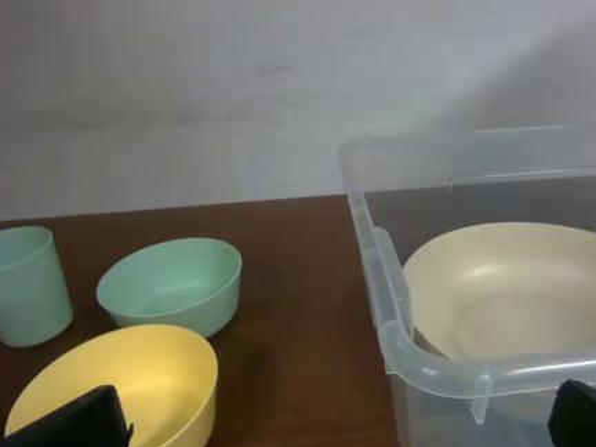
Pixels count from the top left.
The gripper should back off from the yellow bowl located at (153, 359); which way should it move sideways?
Right.

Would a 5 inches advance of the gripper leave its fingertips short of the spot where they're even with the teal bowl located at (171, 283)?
Yes.

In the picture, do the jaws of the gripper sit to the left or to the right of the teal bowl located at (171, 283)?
Right.

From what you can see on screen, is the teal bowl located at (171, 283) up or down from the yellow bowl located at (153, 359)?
Up.

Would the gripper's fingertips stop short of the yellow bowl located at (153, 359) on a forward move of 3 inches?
Yes.

